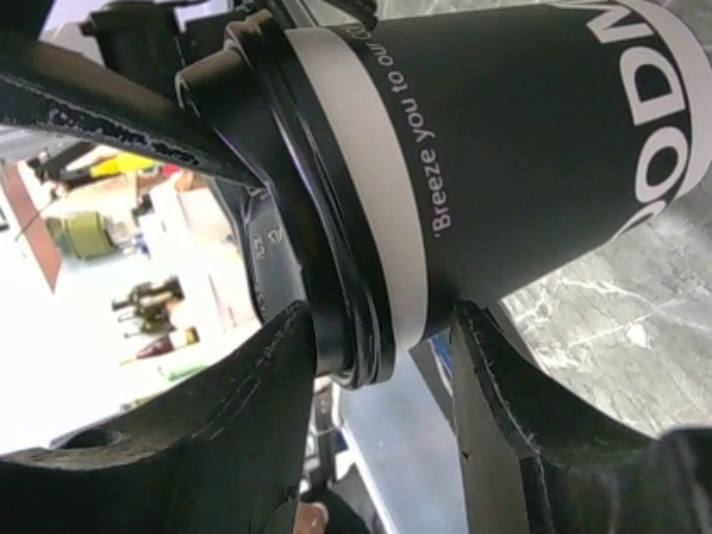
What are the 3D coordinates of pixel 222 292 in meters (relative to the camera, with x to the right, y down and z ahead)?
(-0.162, 0.030, 0.836)

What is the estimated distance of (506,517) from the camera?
0.07m

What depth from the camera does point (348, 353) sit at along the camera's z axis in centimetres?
13.8

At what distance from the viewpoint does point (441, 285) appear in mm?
136

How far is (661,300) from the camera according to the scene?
21.0 centimetres

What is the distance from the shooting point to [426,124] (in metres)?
0.13

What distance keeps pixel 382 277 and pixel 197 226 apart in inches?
33.29

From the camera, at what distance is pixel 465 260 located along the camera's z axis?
136 mm

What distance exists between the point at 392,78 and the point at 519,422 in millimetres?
76

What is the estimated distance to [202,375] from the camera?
0.10 meters

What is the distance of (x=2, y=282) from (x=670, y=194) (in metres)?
3.19

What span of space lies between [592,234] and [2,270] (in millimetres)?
3211

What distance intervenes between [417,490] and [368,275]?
52.5 cm

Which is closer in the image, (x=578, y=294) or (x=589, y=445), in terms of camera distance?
(x=589, y=445)

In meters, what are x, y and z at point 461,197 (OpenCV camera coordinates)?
(0.021, -0.014, 0.132)

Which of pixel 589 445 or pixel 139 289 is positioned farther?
pixel 139 289

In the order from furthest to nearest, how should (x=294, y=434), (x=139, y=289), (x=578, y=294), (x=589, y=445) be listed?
(x=139, y=289), (x=578, y=294), (x=294, y=434), (x=589, y=445)

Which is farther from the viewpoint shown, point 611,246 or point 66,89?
point 611,246

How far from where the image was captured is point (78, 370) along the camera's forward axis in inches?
110.46

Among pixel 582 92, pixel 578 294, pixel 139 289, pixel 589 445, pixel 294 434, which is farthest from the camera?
pixel 139 289

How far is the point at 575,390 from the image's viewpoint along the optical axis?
283mm

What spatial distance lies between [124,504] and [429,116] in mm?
95

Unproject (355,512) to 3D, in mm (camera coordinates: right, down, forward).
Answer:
(0, 370, 1028)
